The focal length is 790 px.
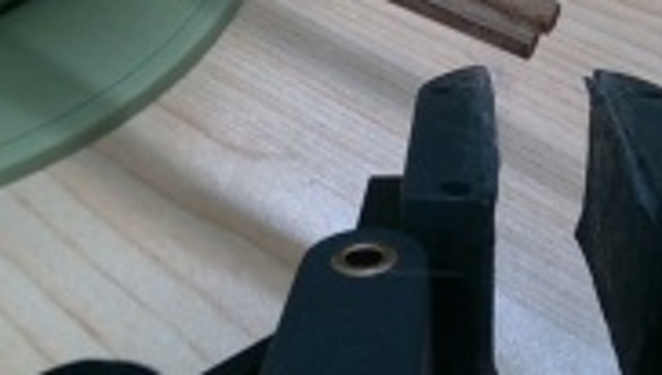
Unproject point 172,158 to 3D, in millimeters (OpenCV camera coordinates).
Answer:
(-30, -6, 162)

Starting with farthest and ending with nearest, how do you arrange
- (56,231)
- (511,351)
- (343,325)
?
(56,231) → (511,351) → (343,325)

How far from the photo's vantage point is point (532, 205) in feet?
0.49

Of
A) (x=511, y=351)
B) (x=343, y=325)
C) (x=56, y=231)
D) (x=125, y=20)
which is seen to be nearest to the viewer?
(x=343, y=325)

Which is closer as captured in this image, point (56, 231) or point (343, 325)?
point (343, 325)

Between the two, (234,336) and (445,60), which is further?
(445,60)

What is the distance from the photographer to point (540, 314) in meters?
0.14

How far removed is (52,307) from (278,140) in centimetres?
4.9

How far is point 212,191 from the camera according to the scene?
0.514ft

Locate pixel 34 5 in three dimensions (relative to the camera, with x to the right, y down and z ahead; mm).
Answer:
(-62, -40, 180)

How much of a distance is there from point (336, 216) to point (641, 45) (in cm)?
8.1

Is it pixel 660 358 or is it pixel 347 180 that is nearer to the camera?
pixel 660 358

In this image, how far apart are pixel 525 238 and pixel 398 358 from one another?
0.09 m

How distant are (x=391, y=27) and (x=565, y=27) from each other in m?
0.04

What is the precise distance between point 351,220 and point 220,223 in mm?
24

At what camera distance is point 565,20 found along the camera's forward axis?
0.18 meters

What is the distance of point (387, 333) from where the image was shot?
2.49 inches

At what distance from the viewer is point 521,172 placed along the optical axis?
154 mm

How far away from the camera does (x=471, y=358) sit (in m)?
0.08

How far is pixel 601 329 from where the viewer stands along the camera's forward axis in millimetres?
135

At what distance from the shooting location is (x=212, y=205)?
6.10 inches

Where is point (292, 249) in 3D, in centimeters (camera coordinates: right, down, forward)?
(-0.6, 1.1, 14.8)

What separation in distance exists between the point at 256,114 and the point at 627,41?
3.32 inches
